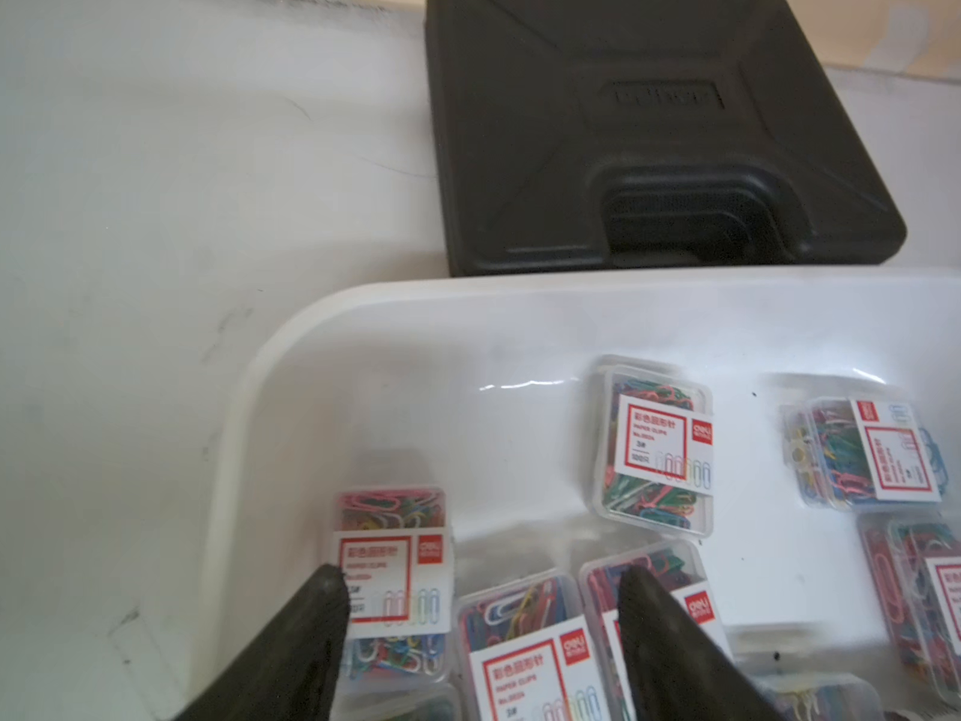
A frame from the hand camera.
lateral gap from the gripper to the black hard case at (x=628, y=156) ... right: 0.068 m
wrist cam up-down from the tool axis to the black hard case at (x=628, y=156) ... up: 0.082 m
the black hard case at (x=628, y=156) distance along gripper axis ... 0.149 m
